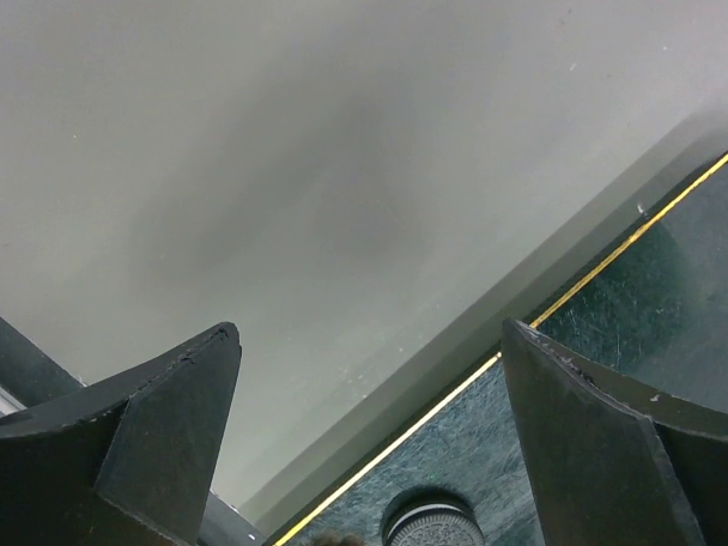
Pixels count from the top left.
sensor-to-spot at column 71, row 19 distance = 0.168 meters.
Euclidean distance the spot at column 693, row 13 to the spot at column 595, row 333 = 0.138 meters.
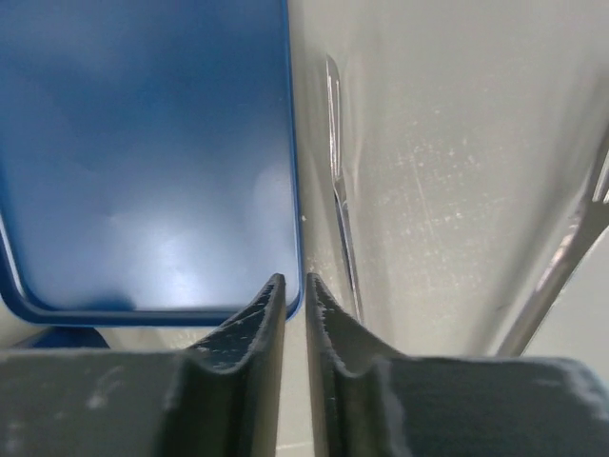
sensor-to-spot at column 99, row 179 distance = 0.207 meters.
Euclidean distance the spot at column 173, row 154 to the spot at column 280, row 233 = 0.071 meters.
